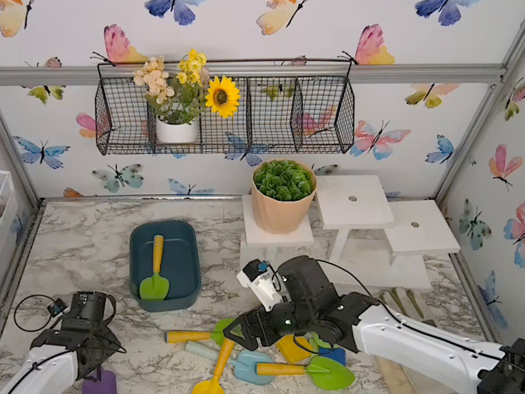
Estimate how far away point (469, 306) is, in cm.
101.9
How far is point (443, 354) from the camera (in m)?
0.504
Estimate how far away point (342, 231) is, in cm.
98.5
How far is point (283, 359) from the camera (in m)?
0.921
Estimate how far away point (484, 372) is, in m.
0.465
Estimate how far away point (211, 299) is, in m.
1.028
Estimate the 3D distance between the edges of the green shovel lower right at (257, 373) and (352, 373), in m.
0.208
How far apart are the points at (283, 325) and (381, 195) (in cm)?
40.0
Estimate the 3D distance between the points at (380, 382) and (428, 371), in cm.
40.3
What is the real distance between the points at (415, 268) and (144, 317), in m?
0.681
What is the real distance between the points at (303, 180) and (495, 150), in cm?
51.5
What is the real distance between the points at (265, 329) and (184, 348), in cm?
25.2
